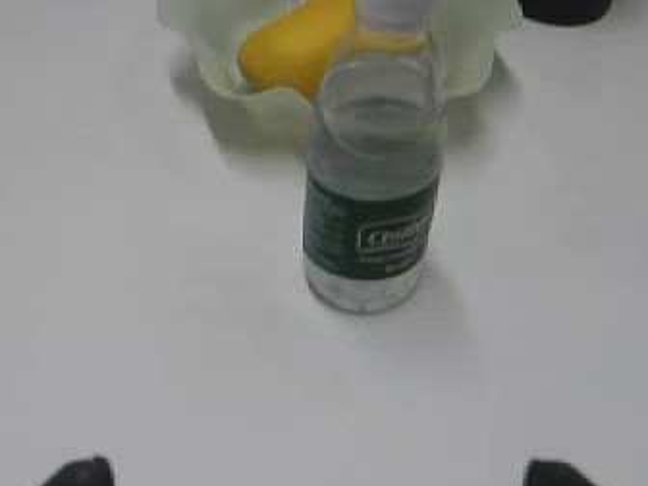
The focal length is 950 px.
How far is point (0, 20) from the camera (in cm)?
62.0
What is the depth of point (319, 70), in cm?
53.6
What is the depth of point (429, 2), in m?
0.355
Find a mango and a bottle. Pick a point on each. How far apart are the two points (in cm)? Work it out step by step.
Mango: at (286, 53), depth ≈ 53.6 cm
Bottle: at (377, 159), depth ≈ 39.2 cm
Gap in the image plane ≈ 8.6 cm
Depth gap = 53.6 - 39.2 = 14.4 cm
Distance = √(gap in the image plane² + depth gap²) = √(8.6² + 14.4²) = 16.8 cm
